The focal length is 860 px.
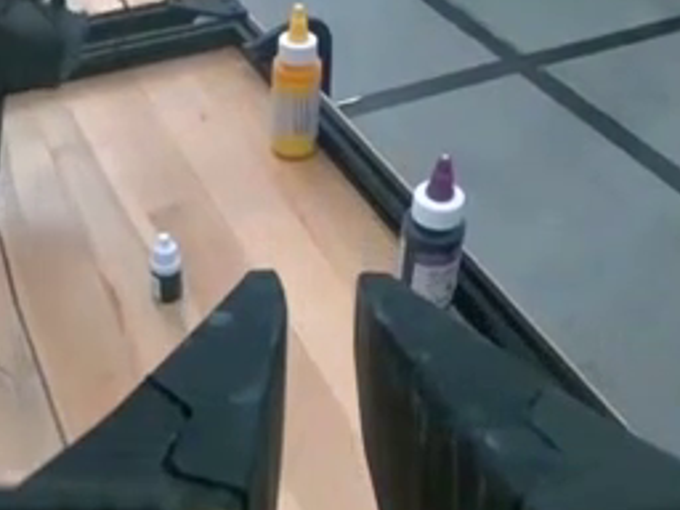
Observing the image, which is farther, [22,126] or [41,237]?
[22,126]

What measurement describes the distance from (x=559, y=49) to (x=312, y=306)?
7.010ft

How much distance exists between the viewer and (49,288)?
0.532m

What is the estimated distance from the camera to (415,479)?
0.090 metres

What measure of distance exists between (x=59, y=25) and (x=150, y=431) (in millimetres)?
456

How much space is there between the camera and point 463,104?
223.8 centimetres

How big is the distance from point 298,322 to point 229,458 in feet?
1.538

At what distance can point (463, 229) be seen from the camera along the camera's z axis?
1.588 feet

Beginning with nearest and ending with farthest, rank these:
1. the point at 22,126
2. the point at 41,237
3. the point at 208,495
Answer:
the point at 208,495, the point at 41,237, the point at 22,126

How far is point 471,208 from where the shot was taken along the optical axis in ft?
6.369

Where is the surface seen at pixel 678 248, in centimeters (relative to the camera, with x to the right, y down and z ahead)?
(69.7, -1.9, 188.3)

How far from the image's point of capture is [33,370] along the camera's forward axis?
486 millimetres

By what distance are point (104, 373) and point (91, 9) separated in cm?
42.5

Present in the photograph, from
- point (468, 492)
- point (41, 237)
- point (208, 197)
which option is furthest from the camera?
point (208, 197)

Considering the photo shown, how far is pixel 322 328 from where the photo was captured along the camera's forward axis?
1.732 ft

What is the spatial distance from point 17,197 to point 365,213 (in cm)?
24.9

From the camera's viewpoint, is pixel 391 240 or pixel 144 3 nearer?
pixel 391 240

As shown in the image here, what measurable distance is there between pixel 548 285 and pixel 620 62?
0.968 meters

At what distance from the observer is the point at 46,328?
0.509m

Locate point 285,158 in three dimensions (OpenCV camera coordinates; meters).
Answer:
(-0.043, -0.074, 0.648)

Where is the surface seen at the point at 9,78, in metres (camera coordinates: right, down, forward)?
(-0.196, -0.104, 0.483)

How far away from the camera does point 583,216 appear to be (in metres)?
1.943
